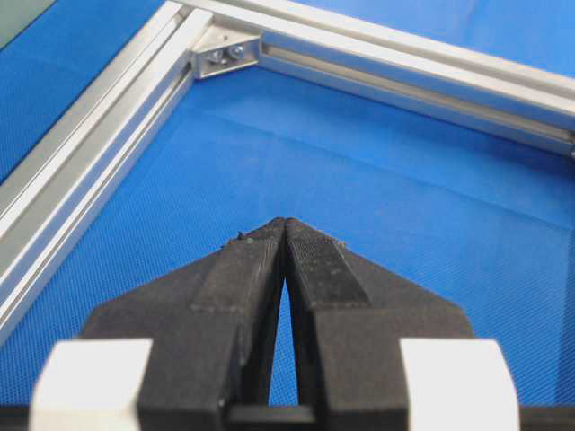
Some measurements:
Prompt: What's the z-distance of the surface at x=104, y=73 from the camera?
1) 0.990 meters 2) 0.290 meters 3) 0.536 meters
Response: 2

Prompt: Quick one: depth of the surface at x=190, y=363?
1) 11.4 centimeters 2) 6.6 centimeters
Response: 2

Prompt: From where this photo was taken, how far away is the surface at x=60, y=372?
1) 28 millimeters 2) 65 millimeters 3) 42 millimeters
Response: 2

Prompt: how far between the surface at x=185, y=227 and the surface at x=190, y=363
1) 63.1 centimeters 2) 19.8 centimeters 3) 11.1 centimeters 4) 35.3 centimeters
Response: 2

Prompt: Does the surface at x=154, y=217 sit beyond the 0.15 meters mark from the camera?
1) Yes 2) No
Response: 1

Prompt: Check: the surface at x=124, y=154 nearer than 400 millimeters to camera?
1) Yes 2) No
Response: 1

